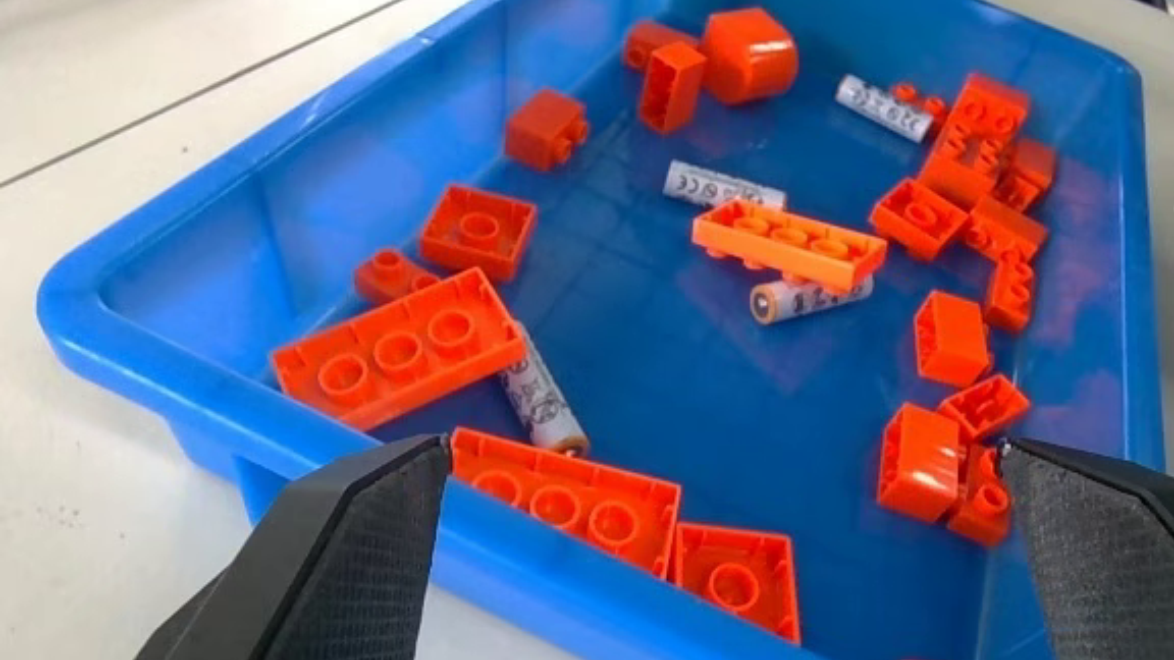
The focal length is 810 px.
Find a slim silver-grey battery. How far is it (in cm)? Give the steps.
Position in the image: (541, 408)
Edge pixels: (514, 411), (558, 386)
Span in pixels = √((558 − 514)² + (411 − 386)²) = 51 px
True span ≈ 1.4 cm
Distance from the camera = focal length × true span / span in pixels = 810 × 1.4 / 51 = 22.2 cm
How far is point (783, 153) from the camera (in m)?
0.339
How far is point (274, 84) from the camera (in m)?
0.302
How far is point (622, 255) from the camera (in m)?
0.278
